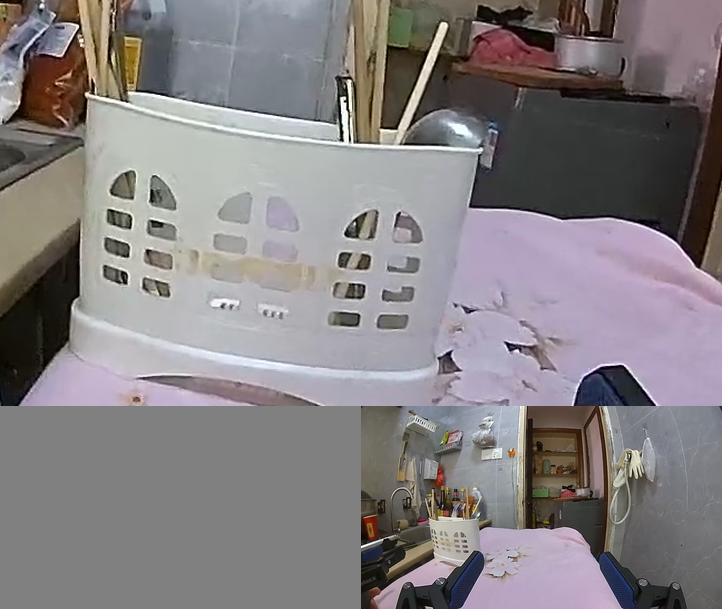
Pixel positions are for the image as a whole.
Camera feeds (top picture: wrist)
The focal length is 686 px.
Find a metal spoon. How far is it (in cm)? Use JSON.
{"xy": [451, 128], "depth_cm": 32.5}
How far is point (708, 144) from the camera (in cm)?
110.2
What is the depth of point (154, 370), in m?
0.311
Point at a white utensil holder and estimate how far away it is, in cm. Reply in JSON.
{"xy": [266, 248], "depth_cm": 29.3}
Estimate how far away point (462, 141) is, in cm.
31.9
